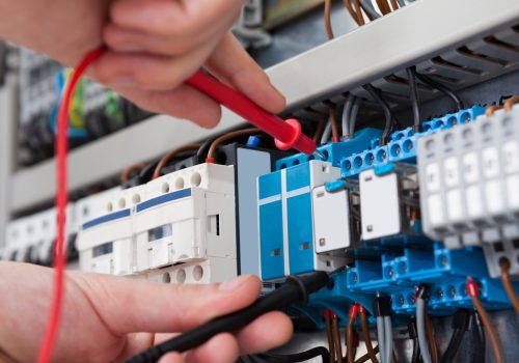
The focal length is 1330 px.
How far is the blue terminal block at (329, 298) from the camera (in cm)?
54.0
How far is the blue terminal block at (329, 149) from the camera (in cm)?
55.7
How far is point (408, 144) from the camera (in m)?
0.515
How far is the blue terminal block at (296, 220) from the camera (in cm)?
54.6
